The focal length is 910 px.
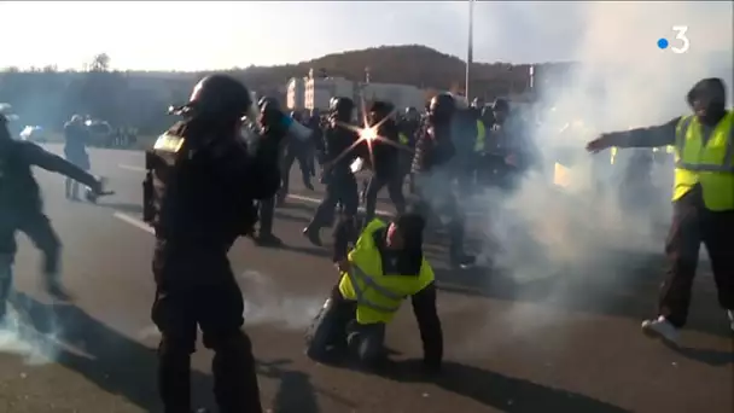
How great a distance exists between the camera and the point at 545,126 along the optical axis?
42.7 feet

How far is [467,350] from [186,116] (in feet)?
8.58

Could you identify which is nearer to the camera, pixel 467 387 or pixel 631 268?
pixel 467 387

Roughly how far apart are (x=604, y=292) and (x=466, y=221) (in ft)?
6.33

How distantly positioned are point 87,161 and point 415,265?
1046 cm

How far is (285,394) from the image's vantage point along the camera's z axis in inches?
187

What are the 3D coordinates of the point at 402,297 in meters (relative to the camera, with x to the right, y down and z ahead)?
(0.21, 0.53, 5.27)

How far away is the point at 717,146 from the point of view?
559cm

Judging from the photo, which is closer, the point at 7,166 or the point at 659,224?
the point at 7,166

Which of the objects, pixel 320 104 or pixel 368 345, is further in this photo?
pixel 320 104

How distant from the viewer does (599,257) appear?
9.24m

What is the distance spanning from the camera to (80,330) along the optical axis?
5.96m

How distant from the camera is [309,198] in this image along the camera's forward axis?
1541 cm

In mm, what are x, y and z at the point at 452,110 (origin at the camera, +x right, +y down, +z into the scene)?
(768, -867, 8219)

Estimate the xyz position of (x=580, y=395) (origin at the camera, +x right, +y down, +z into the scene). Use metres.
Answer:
(1.11, 0.99, 4.76)

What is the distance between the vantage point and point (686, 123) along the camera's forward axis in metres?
5.78

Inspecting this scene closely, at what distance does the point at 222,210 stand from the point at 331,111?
20.9ft

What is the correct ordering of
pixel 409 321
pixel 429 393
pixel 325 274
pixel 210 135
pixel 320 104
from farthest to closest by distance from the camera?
pixel 320 104 → pixel 325 274 → pixel 409 321 → pixel 429 393 → pixel 210 135

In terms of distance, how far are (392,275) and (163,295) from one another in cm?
170

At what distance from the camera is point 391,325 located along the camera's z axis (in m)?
6.13

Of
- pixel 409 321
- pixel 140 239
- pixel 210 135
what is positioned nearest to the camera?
pixel 210 135

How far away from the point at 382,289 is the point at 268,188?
1.71m

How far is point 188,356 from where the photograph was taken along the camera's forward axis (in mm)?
3873
